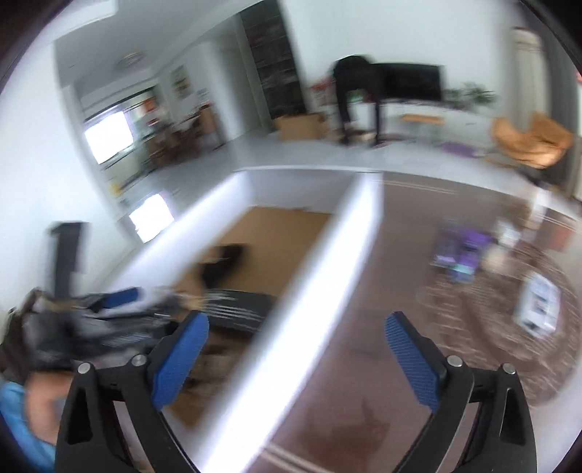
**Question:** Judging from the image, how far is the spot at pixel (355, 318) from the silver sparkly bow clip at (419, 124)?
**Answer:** Not in frame

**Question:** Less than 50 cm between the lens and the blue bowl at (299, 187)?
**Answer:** Not found

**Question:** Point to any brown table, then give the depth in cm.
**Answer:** (364, 364), 21.8 cm

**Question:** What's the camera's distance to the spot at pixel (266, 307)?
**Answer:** 26.6 cm

